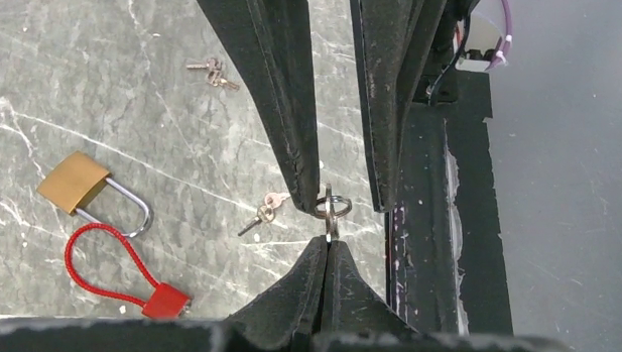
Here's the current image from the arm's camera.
d_depth(the table seen at (15,44), the padlock seen at (73,182)): 90 mm
the loose keys seen at (263,212) to point (47,334) depth separation: 429 mm
measured depth of point (579,131): 508 mm
range delta point (6,21) minus point (376,169): 449 mm
farthest of point (283,164) and point (479,5): Point (479,5)
the padlock seen at (73,182) to point (579,131) straight line: 575 mm
point (583,109) depth value: 520 mm
